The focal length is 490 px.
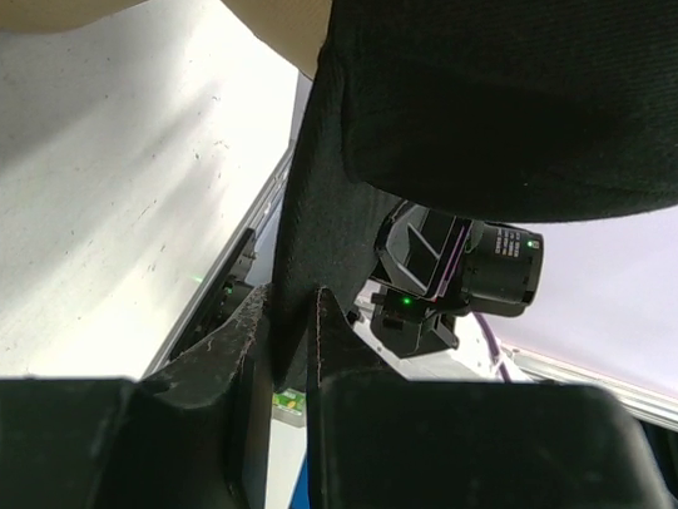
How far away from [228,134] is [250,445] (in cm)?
35.6

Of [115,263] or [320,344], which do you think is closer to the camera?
[320,344]

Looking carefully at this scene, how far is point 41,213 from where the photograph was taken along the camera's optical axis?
209mm

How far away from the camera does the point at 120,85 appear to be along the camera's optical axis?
236 mm

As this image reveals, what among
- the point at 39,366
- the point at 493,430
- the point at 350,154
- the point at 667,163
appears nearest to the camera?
the point at 493,430

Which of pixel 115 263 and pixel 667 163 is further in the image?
pixel 115 263

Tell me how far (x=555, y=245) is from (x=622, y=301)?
15.9cm

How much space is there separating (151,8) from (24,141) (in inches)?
3.99

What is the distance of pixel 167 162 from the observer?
0.313 meters

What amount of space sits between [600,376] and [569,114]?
0.983m

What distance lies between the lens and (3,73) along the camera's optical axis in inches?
6.49

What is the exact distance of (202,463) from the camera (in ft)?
0.185

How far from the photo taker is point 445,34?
89 millimetres

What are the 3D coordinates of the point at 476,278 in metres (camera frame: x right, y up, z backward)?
(0.102, -0.018, -0.371)

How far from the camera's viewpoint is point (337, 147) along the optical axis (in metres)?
0.120

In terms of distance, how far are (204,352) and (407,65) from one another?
6.8 cm

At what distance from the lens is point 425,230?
0.980 feet

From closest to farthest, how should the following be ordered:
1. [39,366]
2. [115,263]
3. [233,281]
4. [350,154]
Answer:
[350,154] → [39,366] → [115,263] → [233,281]

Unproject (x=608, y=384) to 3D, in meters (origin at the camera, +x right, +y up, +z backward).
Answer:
(0.494, -0.238, -0.929)

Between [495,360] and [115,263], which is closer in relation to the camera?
[115,263]

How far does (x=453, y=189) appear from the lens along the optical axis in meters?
0.123

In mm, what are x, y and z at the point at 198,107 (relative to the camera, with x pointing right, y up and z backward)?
(-97, 102, -332)

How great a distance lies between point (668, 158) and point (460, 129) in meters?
0.040
